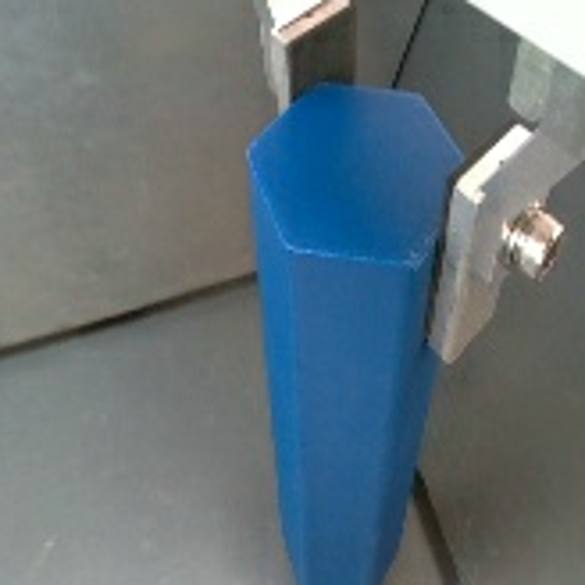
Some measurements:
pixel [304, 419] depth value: 15.2 cm
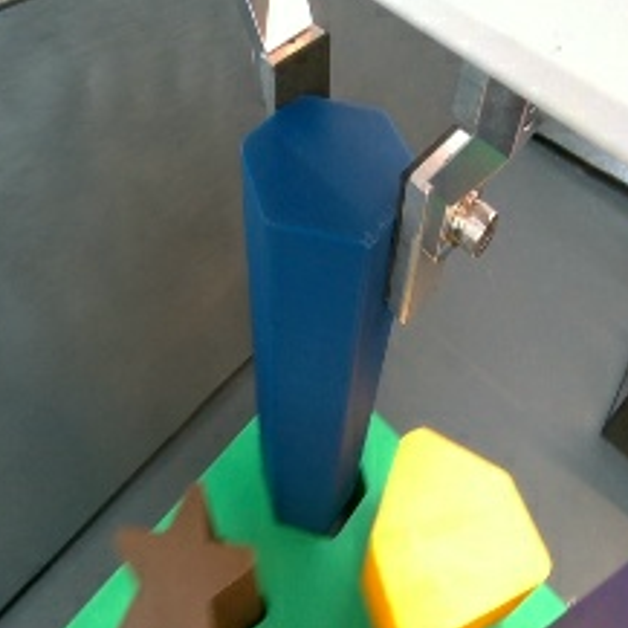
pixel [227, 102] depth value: 32.2 cm
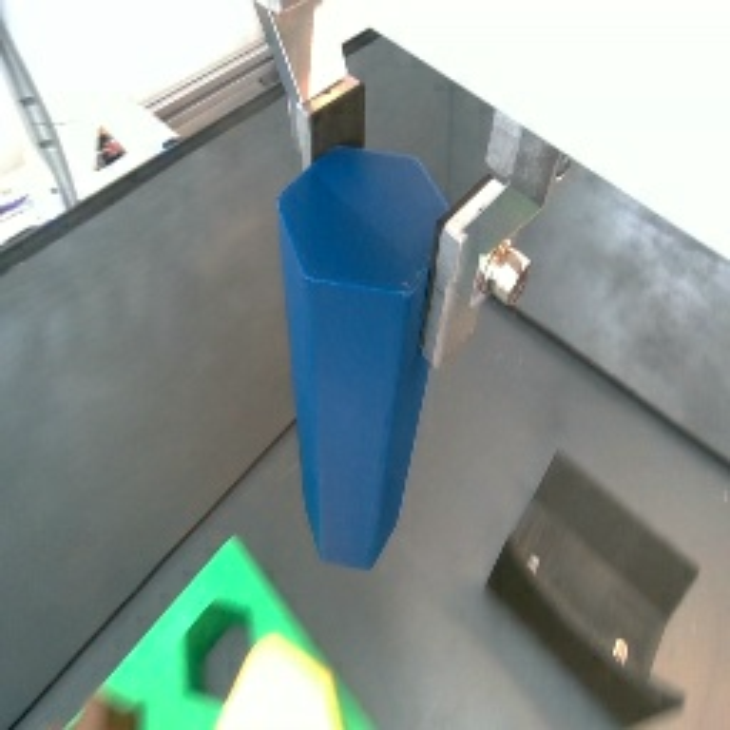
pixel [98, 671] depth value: 34.5 cm
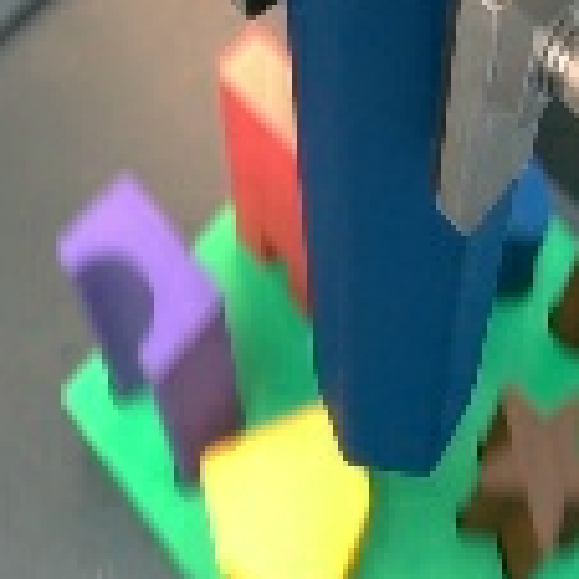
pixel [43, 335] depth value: 46.5 cm
